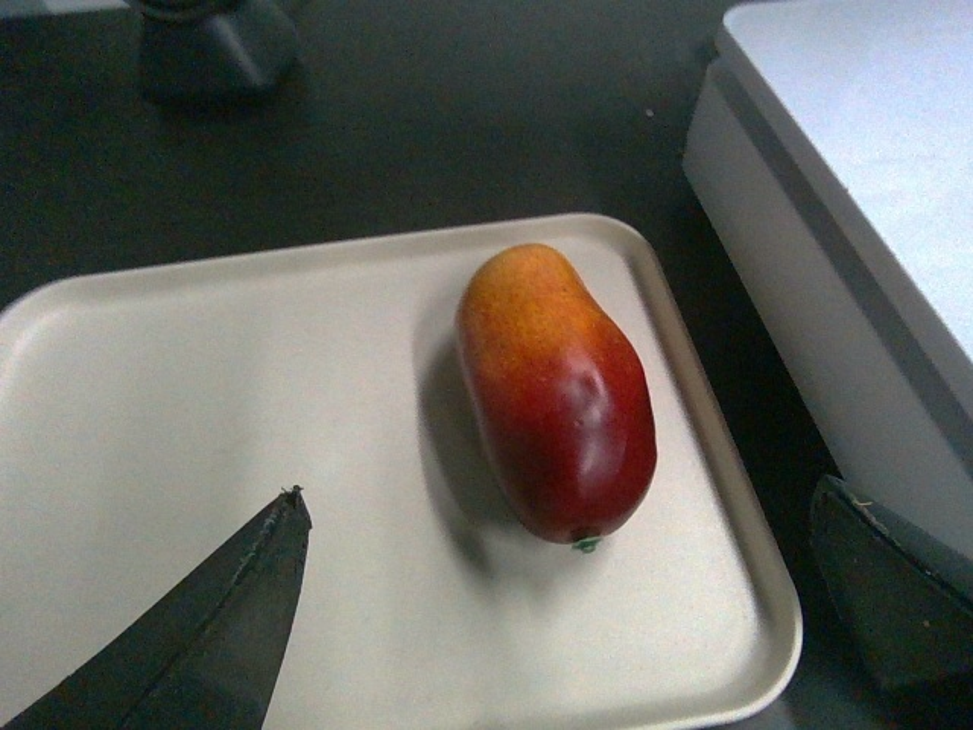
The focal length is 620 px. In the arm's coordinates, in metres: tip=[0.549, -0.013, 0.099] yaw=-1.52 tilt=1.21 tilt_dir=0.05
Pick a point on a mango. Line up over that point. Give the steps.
Mango: at (555, 393)
Going straight down, the gripper lands at: (546, 678)
Offset right in the image ≈ 0.006 m
Offset up in the image ≈ 0.067 m
Image right, in the arm's axes = (cos(yaw), sin(yaw)) = (cos(-1.52), sin(-1.52)) = (0.051, -0.999)
Image up, in the arm's axes = (-sin(yaw), cos(yaw)) = (0.999, 0.051)
Move = offset right * image right + offset up * image up = 0.006 * (0.051, -0.999) + 0.067 * (0.999, 0.051) = (0.067, -0.003) m
New position = tip + move = (0.549, -0.013) + (0.067, -0.003) = (0.616, -0.016) m
Length of the move = sqrt(0.067^2 + (-0.003)^2) = 0.067 m
Already lined up (within 0.02 m)? 0.067 >= 0.02, so no
